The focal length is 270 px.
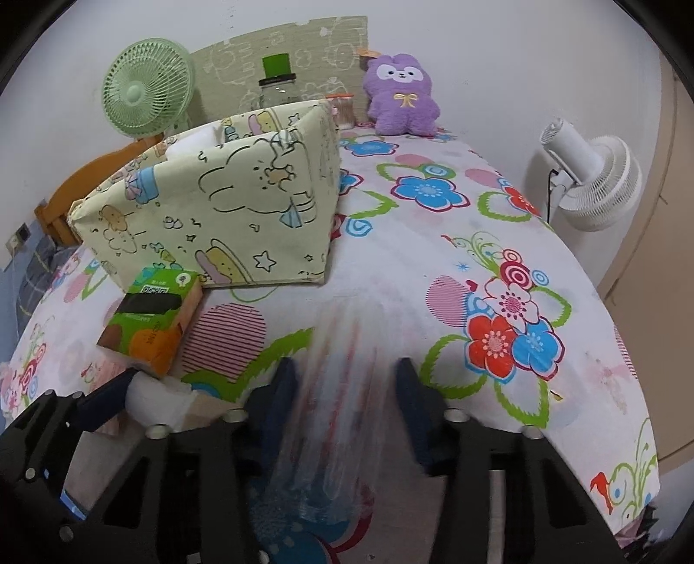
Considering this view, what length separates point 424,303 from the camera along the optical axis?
15.3 centimetres

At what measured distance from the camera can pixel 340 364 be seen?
0.128 m

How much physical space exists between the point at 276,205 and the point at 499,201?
0.757 feet

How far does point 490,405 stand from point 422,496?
53 millimetres

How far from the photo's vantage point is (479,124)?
1.617ft

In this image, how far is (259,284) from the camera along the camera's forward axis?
6.82 inches

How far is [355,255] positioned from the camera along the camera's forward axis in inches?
7.35

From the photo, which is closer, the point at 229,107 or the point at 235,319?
the point at 235,319

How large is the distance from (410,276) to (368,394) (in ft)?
0.274

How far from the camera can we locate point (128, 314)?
0.125 meters

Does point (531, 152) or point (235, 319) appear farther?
point (531, 152)

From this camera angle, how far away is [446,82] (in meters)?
0.428

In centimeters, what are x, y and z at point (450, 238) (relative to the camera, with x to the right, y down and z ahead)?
(8.1, -4.5, 19.2)

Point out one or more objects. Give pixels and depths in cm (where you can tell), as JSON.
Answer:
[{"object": "white fan", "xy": [594, 182]}, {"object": "purple plush toy", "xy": [401, 100], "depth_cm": 37.6}, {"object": "flowered bedsheet", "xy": [433, 269], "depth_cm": 17.1}, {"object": "clear plastic packet", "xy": [347, 346]}]

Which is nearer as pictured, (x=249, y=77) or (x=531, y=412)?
(x=531, y=412)

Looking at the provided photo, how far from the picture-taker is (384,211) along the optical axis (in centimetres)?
22.5

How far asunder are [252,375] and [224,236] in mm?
79

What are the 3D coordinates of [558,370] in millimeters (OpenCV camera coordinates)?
(119, 41, 110)
